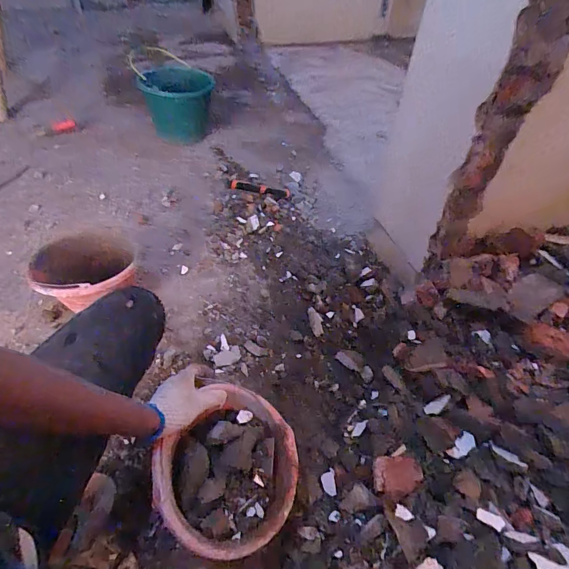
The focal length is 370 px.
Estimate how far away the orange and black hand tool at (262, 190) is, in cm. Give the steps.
Opposite edges: (228, 184), (290, 195)
Real size across the view ≈ 22.2 cm
Size in pixels = √((290 - 228)² + (195 - 184)²) = 63 px
Depth = focal length · real size / size in pixels = 370 · 22.2 / 63 = 130.4 cm
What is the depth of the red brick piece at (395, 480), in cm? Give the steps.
Opposite edges: (373, 477), (423, 477)
Real size across the view ≈ 9.5 cm
Size in pixels = 423 - 373 = 50 px
Depth = focal length · real size / size in pixels = 370 · 9.5 / 50 = 70.3 cm
